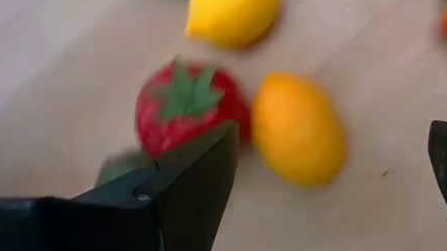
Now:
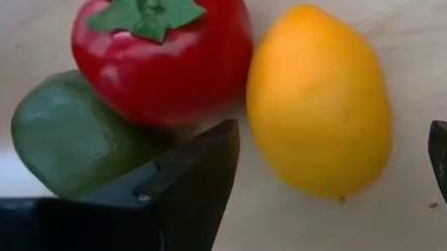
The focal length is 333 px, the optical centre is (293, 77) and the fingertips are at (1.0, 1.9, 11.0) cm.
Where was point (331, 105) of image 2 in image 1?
[307, 134]
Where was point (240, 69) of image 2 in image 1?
[244, 122]
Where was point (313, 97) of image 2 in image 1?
[295, 131]
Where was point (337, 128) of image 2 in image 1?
[313, 145]
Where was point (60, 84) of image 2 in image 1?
[125, 161]
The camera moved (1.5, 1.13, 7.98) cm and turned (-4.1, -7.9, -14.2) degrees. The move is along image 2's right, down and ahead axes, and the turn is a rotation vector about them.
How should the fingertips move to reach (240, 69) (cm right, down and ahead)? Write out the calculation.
Match in image 1: (244, 122)
Lens distortion: small
With the camera's turn undone = (244, 122) rotated by (4.1, 7.9, 14.2) degrees = (284, 90)
Shift in x = 284 − 240 = 44 px
Pixels from centre = 284 − 293 = -9 px
Depth = (focal length × move right − pixels from centre × move ahead) / shift = (333 × 1.5 − (-9) × 7.98) / 44 = (499.5 − (-71.82)) / 44 = 571.32 / 44 = 13.0 cm
Right of the camera = (x − centre x) × depth / focal length = (240 − 293) × 13.0 / 333 = -2.1 cm
Down from the camera = (y − centre y) × depth / focal length = (69 − 77) × 13.0 / 333 = -0.3 cm
Offset = (right, down, depth) − fingertips = (-2.1, -0.3, 13.0) − (1.0, 1.9, 11.0) = (-3.1, -2.2, 2.0) cm
Between the fingers? no
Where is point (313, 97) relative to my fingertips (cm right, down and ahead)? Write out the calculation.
Match in image 1: (295, 131)
Lens distortion: small
With the camera's turn undone = (295, 131) rotated by (4.1, 7.9, 14.2) degrees = (330, 112)
Shift in x = 330 − 313 = 17 px
Pixels from centre = 330 − 293 = 37 px
Depth = (focal length × move right − pixels from centre × move ahead) / shift = (333 × 1.5 − 37 × 7.98) / 17 = (499.5 − 295.26) / 17 = 204.24 / 17 = 12.0 cm
Right of the camera = (x − centre x) × depth / focal length = (313 − 293) × 12.0 / 333 = 0.7 cm
Down from the camera = (y − centre y) × depth / focal length = (97 − 77) × 12.0 / 333 = 0.7 cm
Offset = (right, down, depth) − fingertips = (0.7, 0.7, 12.0) − (1.0, 1.9, 11.0) = (-0.3, -1.2, 1.0) cm
Between the fingers? maybe
